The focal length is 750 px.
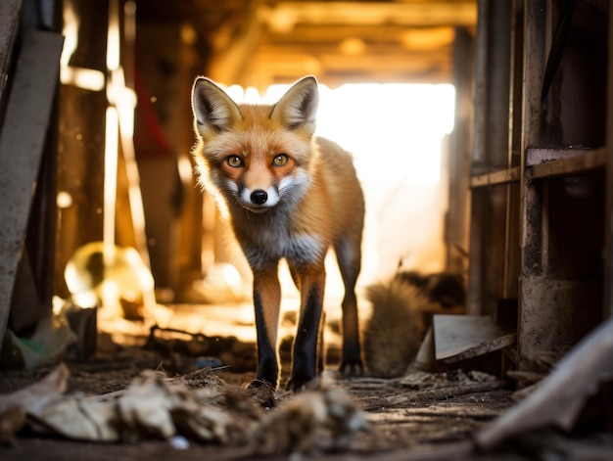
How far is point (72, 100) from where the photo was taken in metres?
5.52

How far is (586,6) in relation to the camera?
309 centimetres

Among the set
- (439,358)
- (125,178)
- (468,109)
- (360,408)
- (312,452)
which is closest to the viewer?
(312,452)

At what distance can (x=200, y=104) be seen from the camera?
3.42 m

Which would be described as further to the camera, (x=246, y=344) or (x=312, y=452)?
(x=246, y=344)

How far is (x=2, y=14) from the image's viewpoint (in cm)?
337

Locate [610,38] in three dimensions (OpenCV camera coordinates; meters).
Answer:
(0.86, -0.54, 2.12)

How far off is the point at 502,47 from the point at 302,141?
1.46 meters

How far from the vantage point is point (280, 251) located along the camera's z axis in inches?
139

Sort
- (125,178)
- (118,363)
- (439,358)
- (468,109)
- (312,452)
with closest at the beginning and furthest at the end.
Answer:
(312,452) < (439,358) < (118,363) < (468,109) < (125,178)

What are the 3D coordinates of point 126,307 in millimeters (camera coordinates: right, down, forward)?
(-1525, 657, 6344)

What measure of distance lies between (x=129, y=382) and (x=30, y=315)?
946 millimetres

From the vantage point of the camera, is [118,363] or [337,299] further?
[337,299]

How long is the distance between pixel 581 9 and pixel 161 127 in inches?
244

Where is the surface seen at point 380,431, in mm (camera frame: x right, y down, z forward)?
(220, 596, 2219)

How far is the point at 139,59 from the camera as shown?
8.94 m

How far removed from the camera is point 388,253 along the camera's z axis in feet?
45.0

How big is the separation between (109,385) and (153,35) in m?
6.35

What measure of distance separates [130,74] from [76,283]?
9.06 feet

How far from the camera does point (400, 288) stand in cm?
421

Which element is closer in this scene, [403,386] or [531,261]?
[531,261]

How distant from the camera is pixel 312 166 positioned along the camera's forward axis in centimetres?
349

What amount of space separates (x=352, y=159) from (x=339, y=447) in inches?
108
